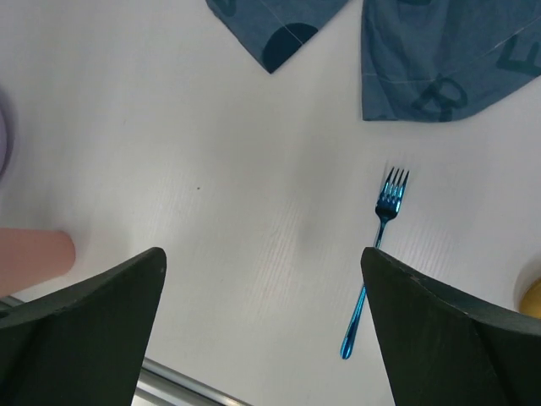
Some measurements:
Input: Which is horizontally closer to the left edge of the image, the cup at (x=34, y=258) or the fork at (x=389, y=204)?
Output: the cup
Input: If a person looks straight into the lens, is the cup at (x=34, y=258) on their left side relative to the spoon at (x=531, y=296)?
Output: no
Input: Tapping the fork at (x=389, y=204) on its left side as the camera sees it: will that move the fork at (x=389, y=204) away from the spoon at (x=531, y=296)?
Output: no
